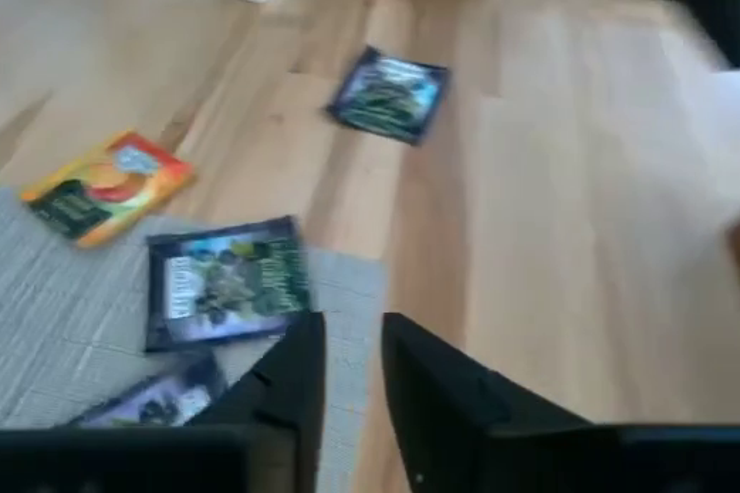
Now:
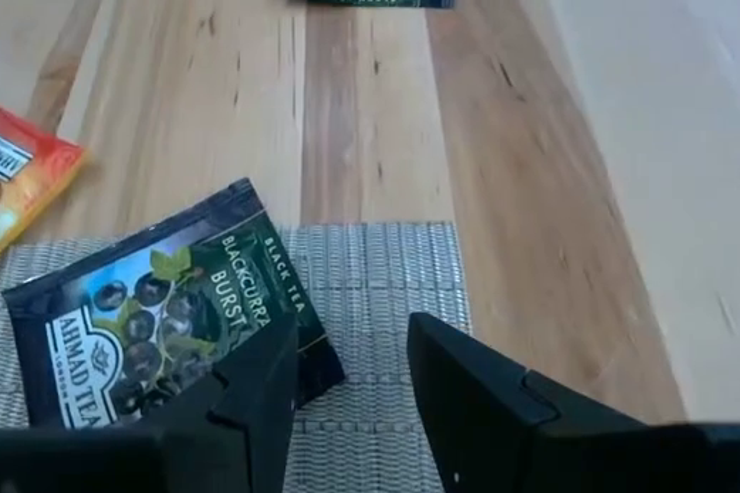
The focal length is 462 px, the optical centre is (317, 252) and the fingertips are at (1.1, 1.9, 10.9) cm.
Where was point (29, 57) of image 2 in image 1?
[161, 110]
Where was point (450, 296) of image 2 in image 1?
[373, 300]
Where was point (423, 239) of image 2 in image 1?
[368, 269]
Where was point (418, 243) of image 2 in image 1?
[364, 271]
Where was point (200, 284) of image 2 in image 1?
[254, 262]
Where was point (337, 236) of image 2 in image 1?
[327, 256]
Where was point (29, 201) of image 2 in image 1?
[159, 190]
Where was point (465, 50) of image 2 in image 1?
[418, 175]
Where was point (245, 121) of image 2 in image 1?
[284, 182]
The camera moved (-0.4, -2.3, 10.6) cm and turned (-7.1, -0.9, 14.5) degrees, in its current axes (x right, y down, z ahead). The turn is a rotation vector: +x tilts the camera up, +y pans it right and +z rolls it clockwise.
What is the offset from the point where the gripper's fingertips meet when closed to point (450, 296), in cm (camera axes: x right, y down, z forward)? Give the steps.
Match in image 1: (373, 300)
Lens distortion: small
With the camera's turn undone = (373, 300) rotated by (7.1, 0.9, -14.5) degrees = (383, 227)
Shift in y = 227 - 296 = -69 px
Pixels from centre = 227 - 252 = -25 px
Depth = (focal length * move down - pixels from centre * move ahead) / shift = (462 * (-2.3) - (-25) * 10.6) / (-69) = (-1062.6 - (-265)) / (-69) = -797.6 / (-69) = 11.6 cm
Right of the camera = (x - centre x) * depth / focal length = (450 - 317) * 11.6 / 462 = 3.3 cm
Down from the camera = (y - centre y) * depth / focal length = (296 - 252) * 11.6 / 462 = 1.1 cm
Offset = (right, down, depth) - fingertips = (3.3, 1.1, 11.6) - (1.1, 1.9, 10.9) = (2.2, -0.8, 0.7) cm
Between the fingers? maybe
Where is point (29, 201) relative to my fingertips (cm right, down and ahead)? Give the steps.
Match in image 1: (159, 190)
Lens distortion: small
With the camera's turn undone = (159, 190) rotated by (7.1, 0.9, -14.5) degrees = (146, 173)
Shift in x = 146 - 29 = 117 px
Pixels from centre = 146 - 317 = -171 px
Depth = (focal length * move right - pixels from centre * move ahead) / shift = (462 * (-0.4) - (-171) * 10.6) / 117 = (-184.8 - (-1812.6)) / 117 = 1627.8 / 117 = 13.9 cm
Right of the camera = (x - centre x) * depth / focal length = (29 - 317) * 13.9 / 462 = -8.7 cm
Down from the camera = (y - centre y) * depth / focal length = (201 - 252) * 13.9 / 462 = -1.5 cm
Offset = (right, down, depth) - fingertips = (-8.7, -1.5, 13.9) - (1.1, 1.9, 10.9) = (-9.8, -3.4, 3.0) cm
Between the fingers? no
